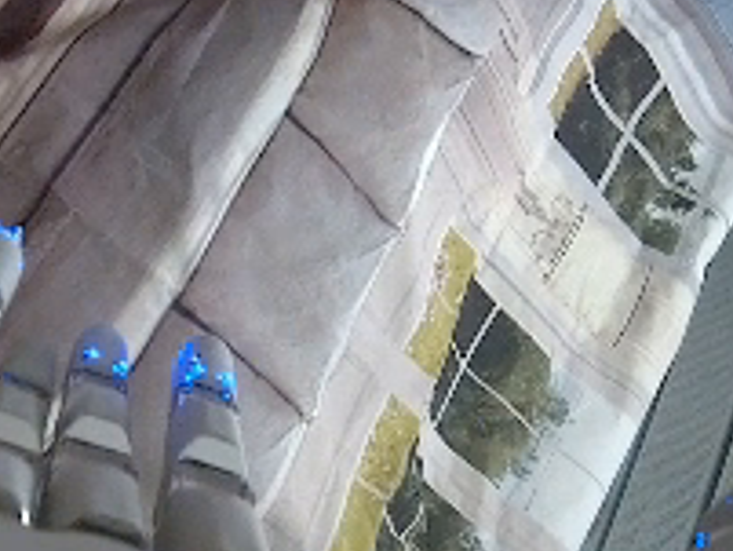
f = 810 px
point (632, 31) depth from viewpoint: 1.03 m
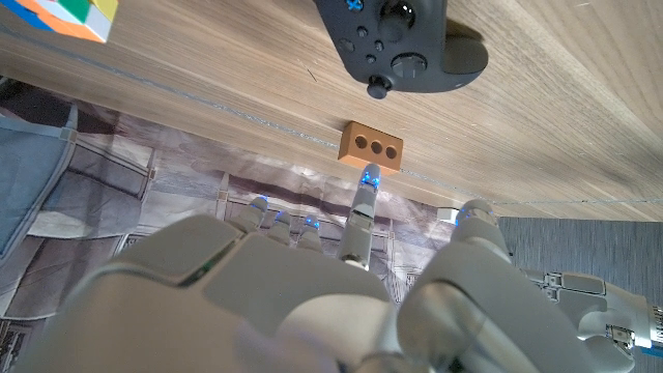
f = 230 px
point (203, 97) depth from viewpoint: 0.38 m
